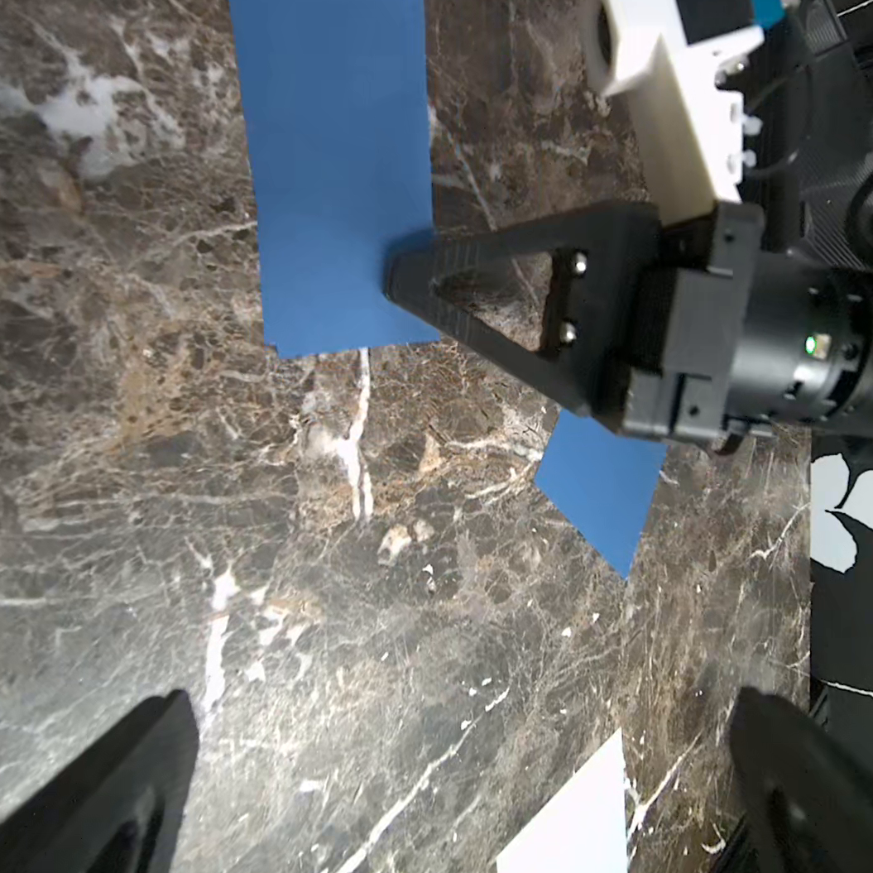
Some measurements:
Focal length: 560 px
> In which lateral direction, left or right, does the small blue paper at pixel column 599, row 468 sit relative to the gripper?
Right.
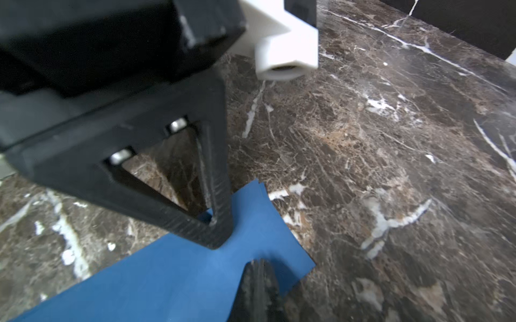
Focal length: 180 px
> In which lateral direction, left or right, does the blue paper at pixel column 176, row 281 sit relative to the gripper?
Left.
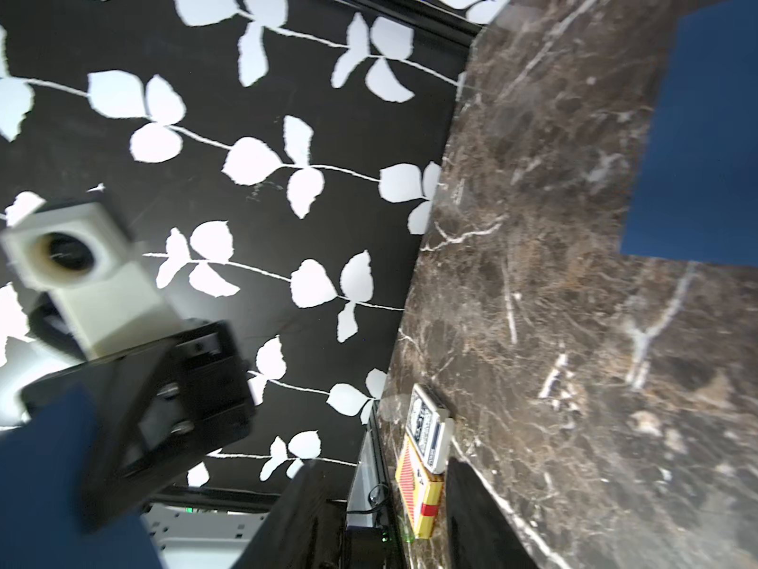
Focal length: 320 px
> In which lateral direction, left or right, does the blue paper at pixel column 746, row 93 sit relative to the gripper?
Right.
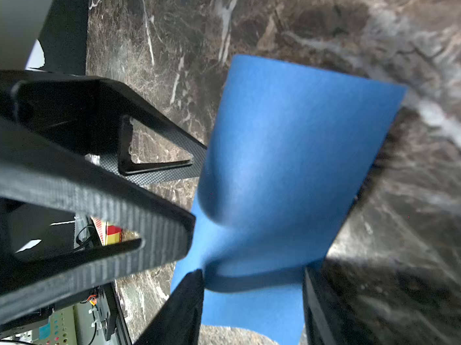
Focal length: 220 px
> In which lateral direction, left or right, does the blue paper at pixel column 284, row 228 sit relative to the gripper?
Right.
